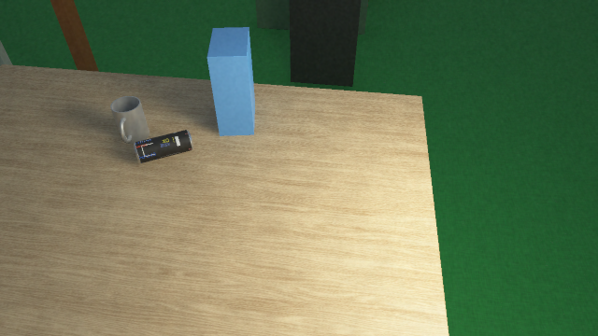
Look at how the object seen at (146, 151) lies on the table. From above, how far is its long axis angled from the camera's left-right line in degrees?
23°

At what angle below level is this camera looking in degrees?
43°

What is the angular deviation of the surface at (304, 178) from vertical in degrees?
90°

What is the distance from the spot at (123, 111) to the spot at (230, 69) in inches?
12.7 inches

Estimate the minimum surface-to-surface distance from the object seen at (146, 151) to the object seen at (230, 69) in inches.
2.9 inches

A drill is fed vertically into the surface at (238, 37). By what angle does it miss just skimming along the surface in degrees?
90°

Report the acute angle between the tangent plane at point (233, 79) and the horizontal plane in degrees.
90°

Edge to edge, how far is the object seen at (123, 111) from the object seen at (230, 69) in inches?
7.3 inches

